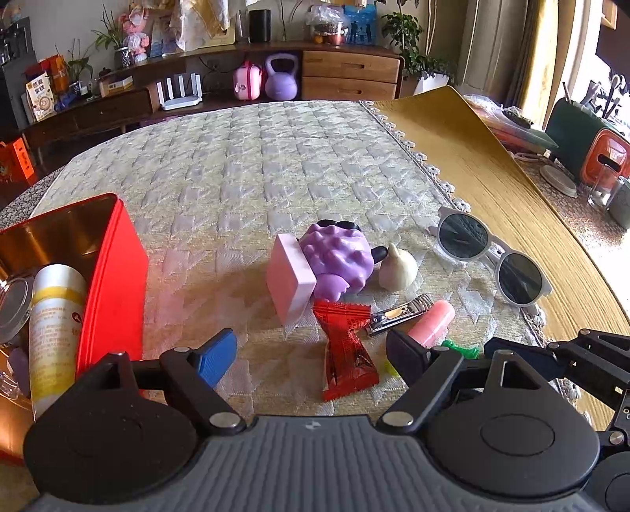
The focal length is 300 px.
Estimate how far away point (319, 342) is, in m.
0.18
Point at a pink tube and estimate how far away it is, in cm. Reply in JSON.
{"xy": [431, 322], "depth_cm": 16.8}
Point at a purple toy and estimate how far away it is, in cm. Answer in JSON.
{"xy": [338, 256], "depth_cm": 16.6}
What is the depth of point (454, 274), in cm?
21.6
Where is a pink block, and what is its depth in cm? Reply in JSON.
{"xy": [289, 284], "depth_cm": 16.6}
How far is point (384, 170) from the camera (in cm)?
31.7
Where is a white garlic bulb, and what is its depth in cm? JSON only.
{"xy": [397, 268], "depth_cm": 18.8}
